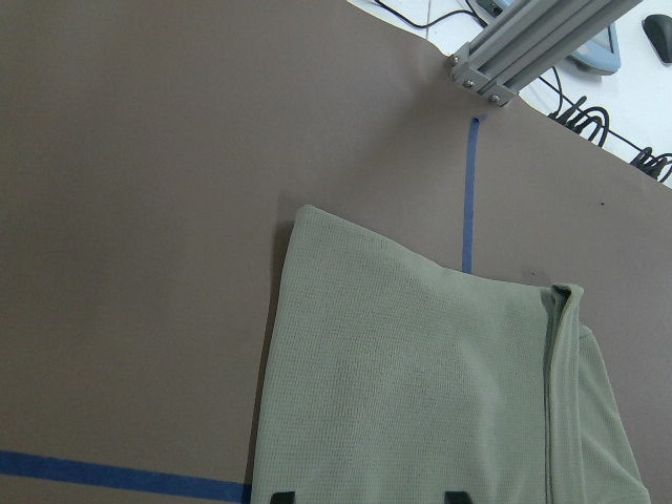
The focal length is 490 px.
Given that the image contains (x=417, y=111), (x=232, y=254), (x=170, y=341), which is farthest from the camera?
(x=417, y=111)

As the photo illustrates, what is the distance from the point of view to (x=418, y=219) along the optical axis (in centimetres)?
39.7

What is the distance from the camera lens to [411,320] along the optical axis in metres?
0.36

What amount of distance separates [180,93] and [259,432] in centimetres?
22.6

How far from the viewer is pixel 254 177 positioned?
0.34 m

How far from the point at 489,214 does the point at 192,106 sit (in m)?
0.27

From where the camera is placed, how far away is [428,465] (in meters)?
0.33

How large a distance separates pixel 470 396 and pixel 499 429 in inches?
1.39

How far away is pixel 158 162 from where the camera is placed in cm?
30.9

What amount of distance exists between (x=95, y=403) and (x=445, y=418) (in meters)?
0.23

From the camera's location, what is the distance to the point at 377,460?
0.32m

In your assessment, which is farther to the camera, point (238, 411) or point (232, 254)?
point (232, 254)

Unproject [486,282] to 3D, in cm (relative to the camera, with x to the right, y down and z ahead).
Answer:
(12.7, 2.4, 41.3)

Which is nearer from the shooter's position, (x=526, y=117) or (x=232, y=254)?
(x=232, y=254)

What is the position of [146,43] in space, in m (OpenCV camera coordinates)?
(-0.129, -0.143, 0.330)

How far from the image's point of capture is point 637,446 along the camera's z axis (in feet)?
1.45

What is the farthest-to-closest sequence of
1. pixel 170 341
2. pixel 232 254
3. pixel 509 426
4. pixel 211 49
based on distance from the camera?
pixel 509 426 > pixel 211 49 > pixel 232 254 > pixel 170 341

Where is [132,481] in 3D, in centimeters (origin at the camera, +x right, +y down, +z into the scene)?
(-10.5, 11.6, 25.0)

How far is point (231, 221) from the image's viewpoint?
1.049ft

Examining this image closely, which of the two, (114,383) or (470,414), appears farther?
(470,414)

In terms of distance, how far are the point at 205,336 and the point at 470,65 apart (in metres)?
0.34

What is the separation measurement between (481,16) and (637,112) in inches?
13.57

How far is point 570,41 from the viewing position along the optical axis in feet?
1.33
